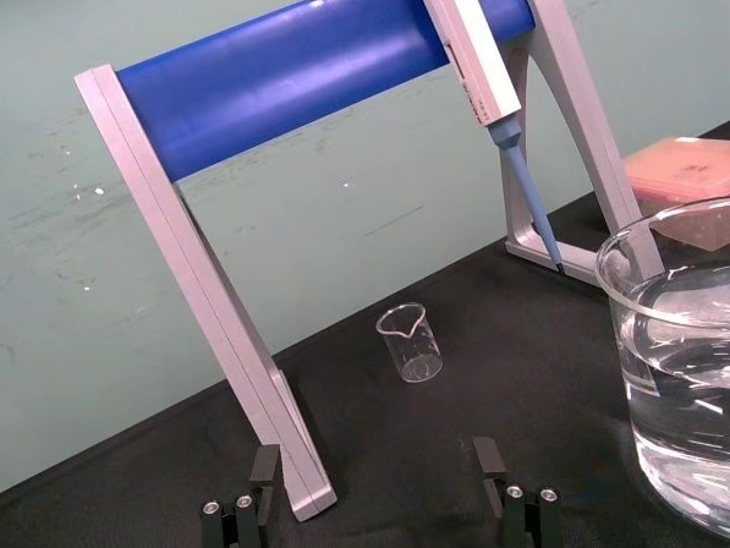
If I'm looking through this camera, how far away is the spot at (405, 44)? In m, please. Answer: Approximately 0.281 meters.
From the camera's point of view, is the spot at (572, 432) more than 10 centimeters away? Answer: Yep
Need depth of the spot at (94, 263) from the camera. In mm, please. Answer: The camera is 636 millimeters from the spot at (94, 263).
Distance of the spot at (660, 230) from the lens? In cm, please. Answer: 22.1 centimeters from the camera.
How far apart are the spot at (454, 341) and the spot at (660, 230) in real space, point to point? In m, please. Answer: 0.186 meters or so.
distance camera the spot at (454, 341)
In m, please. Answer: 0.379 meters, roughly.
